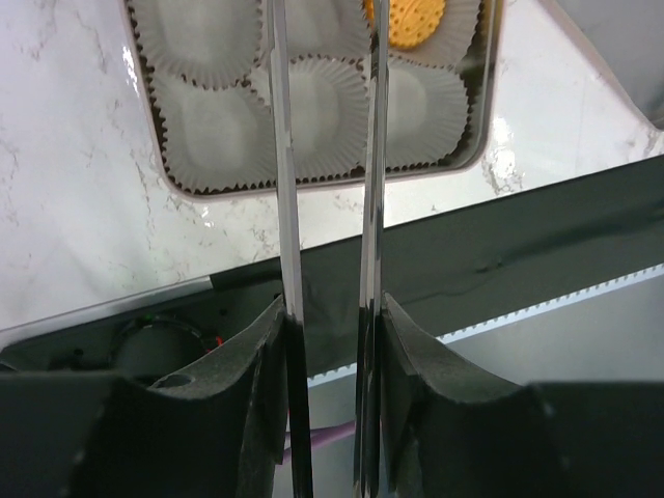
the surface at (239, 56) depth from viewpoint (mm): 215
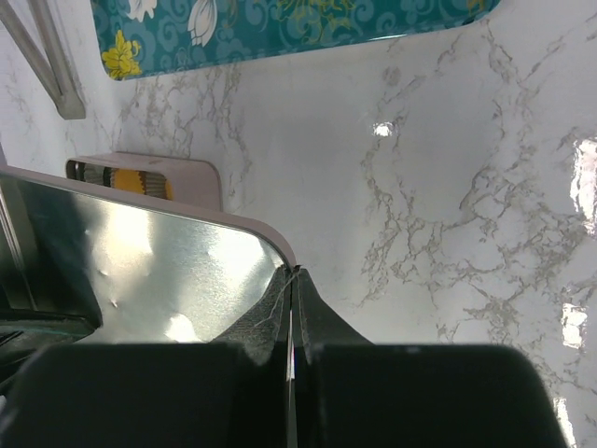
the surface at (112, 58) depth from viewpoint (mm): 385
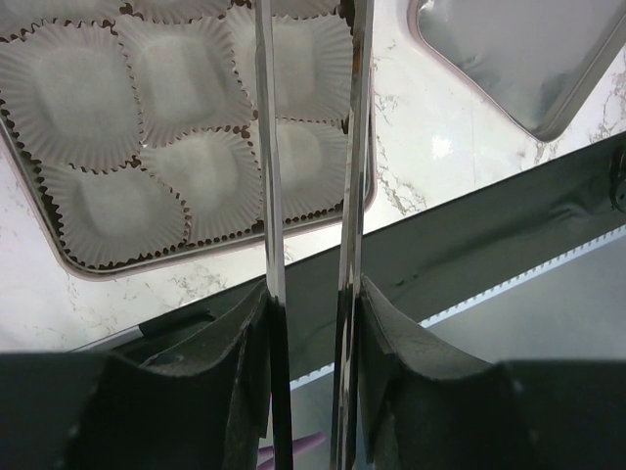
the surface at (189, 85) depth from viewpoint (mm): 222
